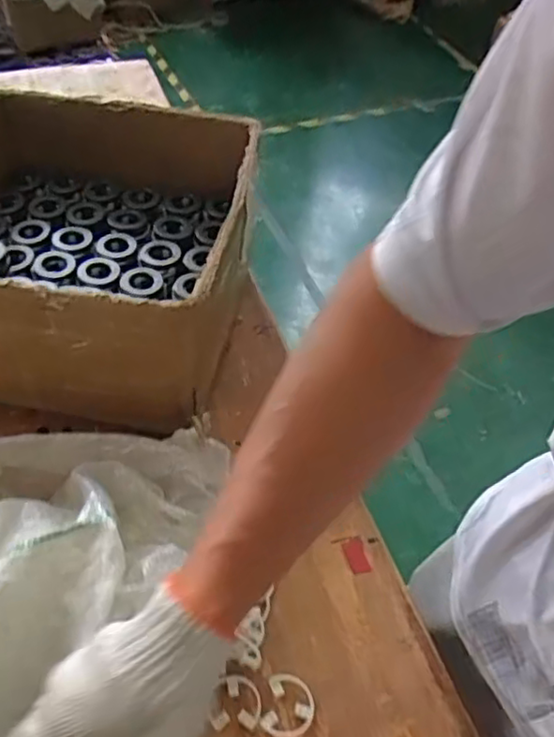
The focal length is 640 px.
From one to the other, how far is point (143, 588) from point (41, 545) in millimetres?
81

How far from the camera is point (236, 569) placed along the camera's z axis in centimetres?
32.3

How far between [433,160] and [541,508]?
242mm

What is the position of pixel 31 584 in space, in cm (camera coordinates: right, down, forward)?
(-17.6, 15.4, 42.4)

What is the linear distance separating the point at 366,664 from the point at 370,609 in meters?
0.051

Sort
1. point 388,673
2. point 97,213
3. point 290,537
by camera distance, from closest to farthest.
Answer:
point 290,537
point 388,673
point 97,213

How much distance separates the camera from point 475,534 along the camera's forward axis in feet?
1.682

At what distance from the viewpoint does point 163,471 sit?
20.90 inches

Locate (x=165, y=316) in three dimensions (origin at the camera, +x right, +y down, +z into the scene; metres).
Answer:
(-0.093, -0.039, 0.537)

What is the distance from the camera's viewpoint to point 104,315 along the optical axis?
53.4 cm

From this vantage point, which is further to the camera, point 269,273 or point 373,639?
point 269,273

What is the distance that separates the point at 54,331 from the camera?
551 millimetres

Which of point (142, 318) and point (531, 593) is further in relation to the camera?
point (142, 318)

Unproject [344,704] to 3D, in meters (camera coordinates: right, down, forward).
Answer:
(0.055, 0.268, 0.479)

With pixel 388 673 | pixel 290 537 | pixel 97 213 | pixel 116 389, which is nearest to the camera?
pixel 290 537

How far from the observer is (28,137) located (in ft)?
2.509

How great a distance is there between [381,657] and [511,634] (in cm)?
11.0

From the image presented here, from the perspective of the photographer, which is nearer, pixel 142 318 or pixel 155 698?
pixel 155 698

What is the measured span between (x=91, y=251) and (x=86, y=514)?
35.4 centimetres

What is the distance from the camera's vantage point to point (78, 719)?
288mm

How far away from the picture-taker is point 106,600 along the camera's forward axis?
1.307ft

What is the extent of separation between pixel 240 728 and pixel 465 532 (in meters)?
0.245

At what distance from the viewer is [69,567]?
0.434 meters
